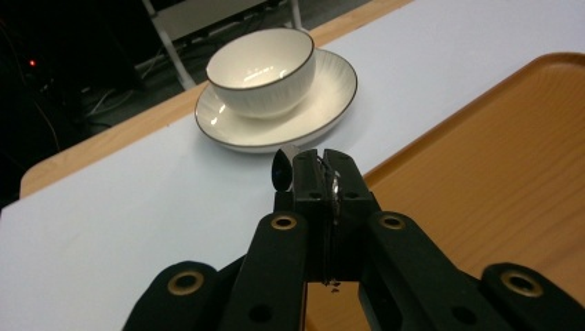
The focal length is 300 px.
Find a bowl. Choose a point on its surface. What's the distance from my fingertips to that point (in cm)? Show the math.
Where the fingertips would meet: at (318, 185), depth ~ 11.4 cm
Bowl: at (261, 68), depth ~ 35.4 cm
Forward = object depth - fingertip depth = 35.4 - 11.4 = 24.0 cm
Right of the fingertips ~ -4.6 cm
Down from the fingertips ~ -12.3 cm
Total distance = sqrt(forward**2 + right**2 + down**2) = sqrt(24.0**2 + (-4.6)**2 + (-12.3)**2) = 27.4 cm
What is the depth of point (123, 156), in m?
0.36
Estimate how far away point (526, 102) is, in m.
0.29
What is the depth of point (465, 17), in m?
0.42
